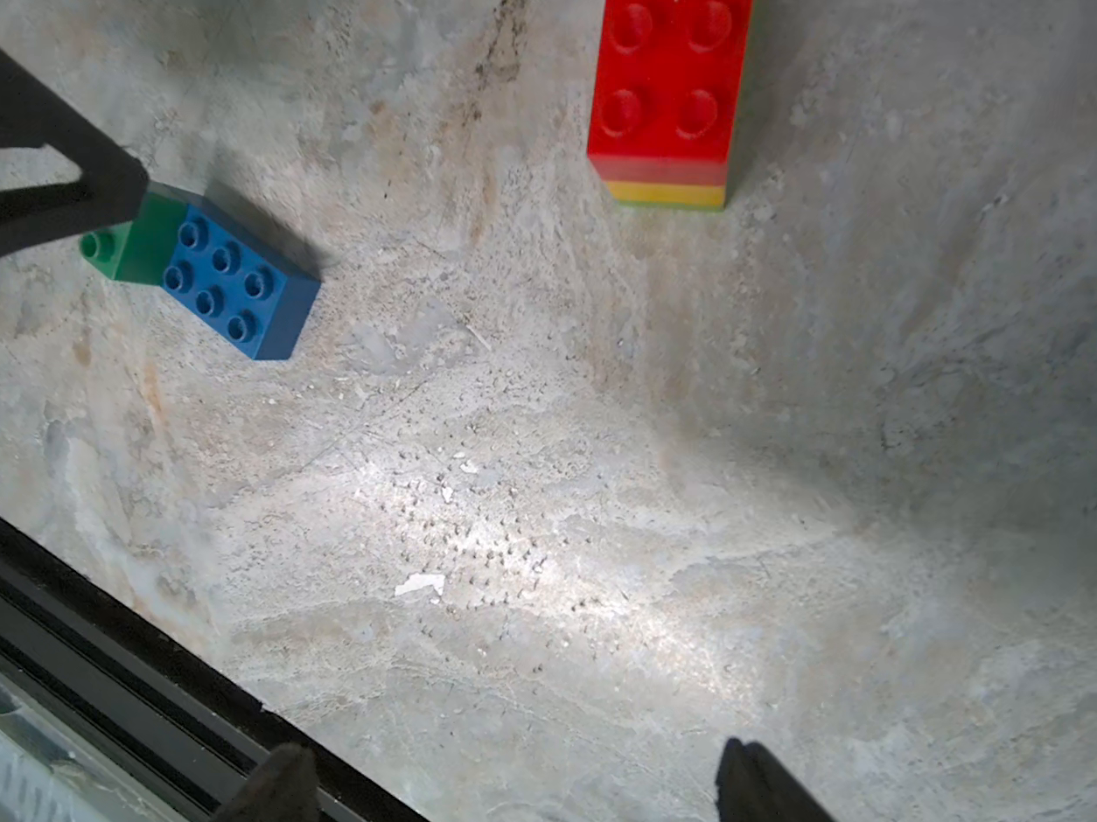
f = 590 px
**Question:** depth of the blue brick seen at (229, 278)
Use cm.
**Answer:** around 20.4cm

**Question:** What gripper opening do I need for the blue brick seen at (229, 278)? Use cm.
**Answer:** around 3.2cm

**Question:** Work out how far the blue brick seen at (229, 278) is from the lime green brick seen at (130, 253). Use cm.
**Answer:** around 3.1cm

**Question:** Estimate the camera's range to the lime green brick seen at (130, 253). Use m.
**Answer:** around 0.197m

